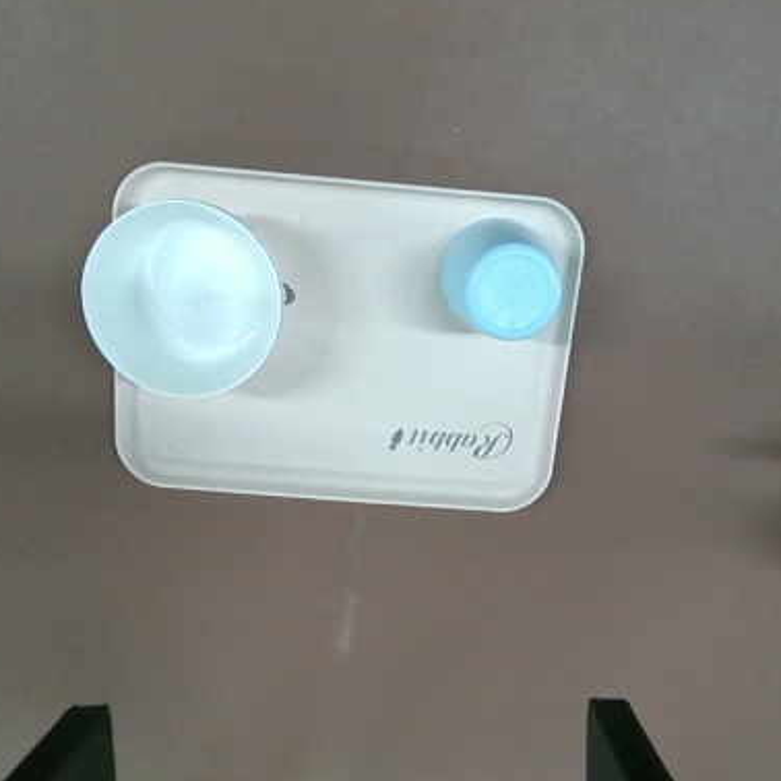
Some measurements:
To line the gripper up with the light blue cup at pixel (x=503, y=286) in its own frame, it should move 2.5 inches right and 4.3 inches up.
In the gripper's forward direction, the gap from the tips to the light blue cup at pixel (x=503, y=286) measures 11.5 inches.
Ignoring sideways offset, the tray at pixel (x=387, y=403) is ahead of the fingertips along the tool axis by 15.7 inches.
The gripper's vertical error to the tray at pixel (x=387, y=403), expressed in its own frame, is 1.4 inches up.
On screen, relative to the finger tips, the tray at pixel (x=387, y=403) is higher.
